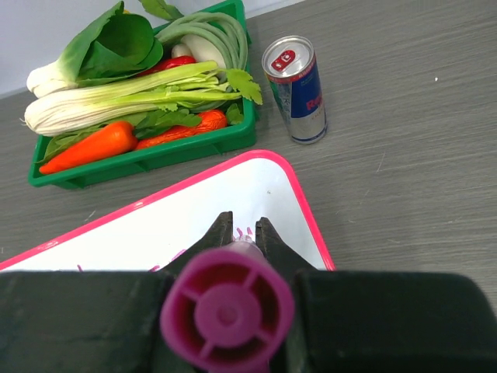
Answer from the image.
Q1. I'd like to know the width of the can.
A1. Roughly 1.9 inches.

